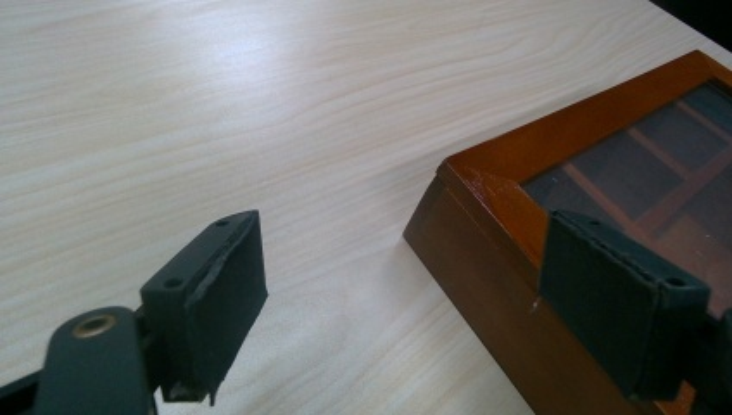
Operator: how far between the surface at x=87, y=256 and the surface at x=275, y=236
Report lengths in centimetres. Leave out the unit.
Robot: 8.0
Operator: Compare the depth of the surface at x=617, y=125 and the surface at x=87, y=256; which is closer to the camera?
Robot: surface at x=87, y=256
Operator: Is it the case that the surface at x=192, y=291 is closer to the camera than the surface at x=275, y=236?
Robot: yes
Operator: How much distance separates the camera from the surface at x=318, y=332, in centimetres? Leave out the unit.
Robot: 16.4
Operator: Estimate the true distance between the surface at x=42, y=222 and the surface at x=617, y=125. Report lengths in centimetres. Leave out the unit.
Robot: 28.1
Operator: The surface at x=192, y=291 and the surface at x=318, y=332: distance, in centimetres? Leave out the unit.
Robot: 10.8
